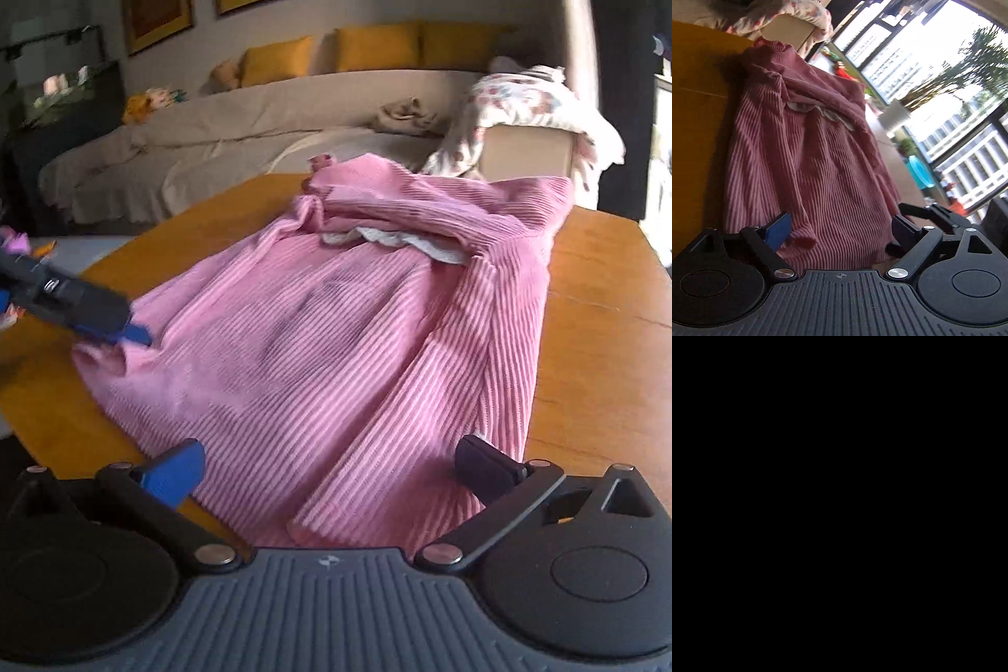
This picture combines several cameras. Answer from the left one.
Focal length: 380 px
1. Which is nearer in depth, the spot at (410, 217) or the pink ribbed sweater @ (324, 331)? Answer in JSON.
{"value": "pink ribbed sweater @ (324, 331)"}
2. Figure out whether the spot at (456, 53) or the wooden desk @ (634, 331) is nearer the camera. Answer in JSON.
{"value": "wooden desk @ (634, 331)"}
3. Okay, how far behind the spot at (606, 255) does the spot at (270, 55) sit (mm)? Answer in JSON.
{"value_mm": 1234}
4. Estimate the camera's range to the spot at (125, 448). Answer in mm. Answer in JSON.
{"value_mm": 203}
